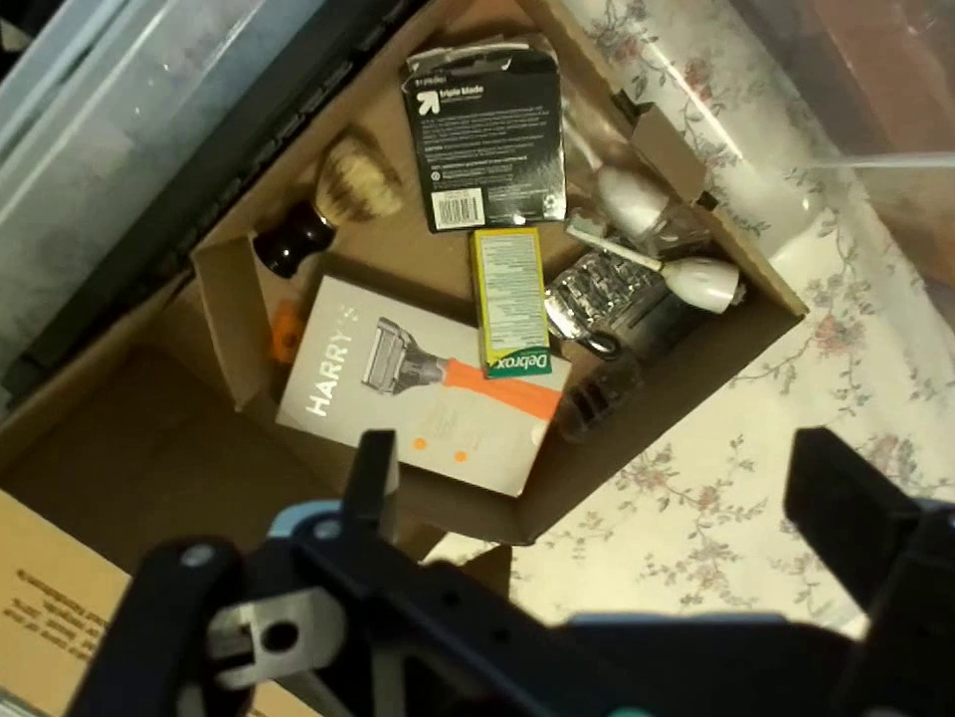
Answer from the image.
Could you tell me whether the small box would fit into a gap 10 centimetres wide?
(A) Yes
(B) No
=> A
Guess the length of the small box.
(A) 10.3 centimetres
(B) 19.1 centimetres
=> A
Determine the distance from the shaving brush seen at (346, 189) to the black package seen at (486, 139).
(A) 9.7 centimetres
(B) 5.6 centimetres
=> A
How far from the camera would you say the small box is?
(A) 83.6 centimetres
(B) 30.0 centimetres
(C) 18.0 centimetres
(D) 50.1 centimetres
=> D
